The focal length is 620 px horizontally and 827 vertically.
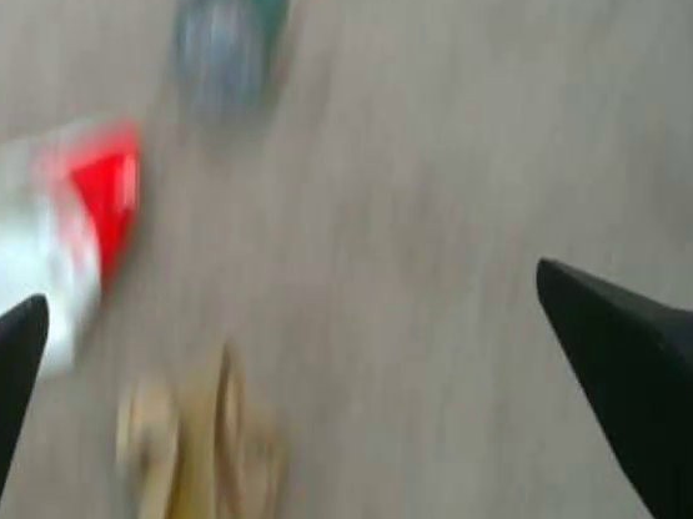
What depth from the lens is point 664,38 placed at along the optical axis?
0.478 metres

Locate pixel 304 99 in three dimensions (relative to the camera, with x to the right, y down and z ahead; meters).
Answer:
(-0.030, -0.082, 0.415)

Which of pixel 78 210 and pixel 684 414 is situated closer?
pixel 684 414

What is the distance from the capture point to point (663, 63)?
46.5 cm

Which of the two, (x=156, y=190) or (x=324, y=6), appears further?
(x=324, y=6)

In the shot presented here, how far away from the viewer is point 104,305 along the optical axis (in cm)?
32.5

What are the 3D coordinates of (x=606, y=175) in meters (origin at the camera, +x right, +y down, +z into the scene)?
(0.158, -0.040, 0.410)

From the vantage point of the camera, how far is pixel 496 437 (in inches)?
12.65

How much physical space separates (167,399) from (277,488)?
0.200 ft

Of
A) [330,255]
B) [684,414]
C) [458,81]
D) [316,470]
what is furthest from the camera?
[458,81]

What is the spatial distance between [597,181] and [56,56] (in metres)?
0.366

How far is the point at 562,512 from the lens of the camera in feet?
1.011

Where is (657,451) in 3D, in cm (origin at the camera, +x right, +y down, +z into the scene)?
(4.7, 2.2, 10.4)

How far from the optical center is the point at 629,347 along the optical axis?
4.28 inches

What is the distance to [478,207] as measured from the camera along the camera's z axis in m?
0.387

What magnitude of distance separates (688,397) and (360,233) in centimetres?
27.7

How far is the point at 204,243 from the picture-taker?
1.154 ft

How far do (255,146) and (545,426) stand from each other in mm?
204

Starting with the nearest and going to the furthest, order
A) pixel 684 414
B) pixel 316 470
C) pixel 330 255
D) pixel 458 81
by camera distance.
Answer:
pixel 684 414 → pixel 316 470 → pixel 330 255 → pixel 458 81

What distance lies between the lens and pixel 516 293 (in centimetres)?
36.2

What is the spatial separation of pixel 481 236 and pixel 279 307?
125 mm

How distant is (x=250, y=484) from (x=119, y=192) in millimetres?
144

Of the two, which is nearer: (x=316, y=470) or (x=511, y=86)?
(x=316, y=470)
